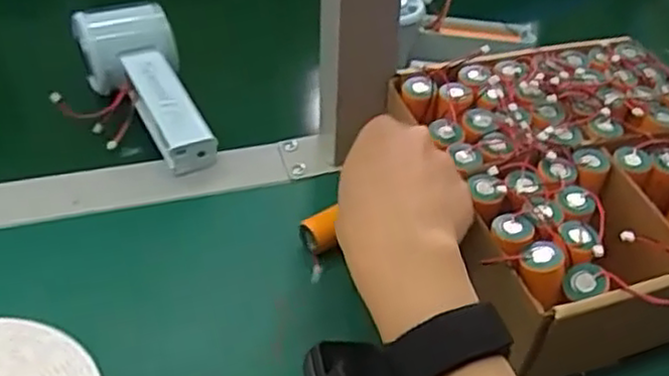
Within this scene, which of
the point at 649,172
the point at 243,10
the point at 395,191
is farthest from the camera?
the point at 243,10

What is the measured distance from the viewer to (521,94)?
0.427 m

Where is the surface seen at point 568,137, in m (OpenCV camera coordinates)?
(0.135, -0.029, 0.399)

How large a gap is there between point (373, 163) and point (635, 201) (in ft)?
0.479

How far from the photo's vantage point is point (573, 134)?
402 mm

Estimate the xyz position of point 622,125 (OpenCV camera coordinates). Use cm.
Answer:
(17.3, -3.7, 41.2)

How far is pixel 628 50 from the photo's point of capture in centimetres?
47.1

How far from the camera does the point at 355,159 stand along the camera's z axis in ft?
1.141

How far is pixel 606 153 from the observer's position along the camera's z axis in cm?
39.4

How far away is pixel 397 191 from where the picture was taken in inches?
12.82

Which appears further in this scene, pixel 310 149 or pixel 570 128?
pixel 310 149

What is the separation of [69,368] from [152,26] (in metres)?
0.272

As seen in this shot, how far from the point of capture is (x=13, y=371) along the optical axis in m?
0.341

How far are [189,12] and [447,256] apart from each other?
53.1 centimetres

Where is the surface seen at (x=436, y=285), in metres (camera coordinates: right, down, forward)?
(0.042, 0.040, 0.281)

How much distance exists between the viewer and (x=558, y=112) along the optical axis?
0.418 metres

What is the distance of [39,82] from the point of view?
1149 mm

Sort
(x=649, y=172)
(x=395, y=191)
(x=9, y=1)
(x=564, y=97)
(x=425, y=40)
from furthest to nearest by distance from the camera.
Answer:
(x=9, y=1) > (x=425, y=40) > (x=564, y=97) > (x=649, y=172) > (x=395, y=191)

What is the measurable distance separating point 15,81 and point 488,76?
923 millimetres

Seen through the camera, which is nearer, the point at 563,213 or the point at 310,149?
the point at 563,213

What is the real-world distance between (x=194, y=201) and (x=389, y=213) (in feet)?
0.594

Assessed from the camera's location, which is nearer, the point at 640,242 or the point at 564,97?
the point at 640,242

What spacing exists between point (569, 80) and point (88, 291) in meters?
0.324
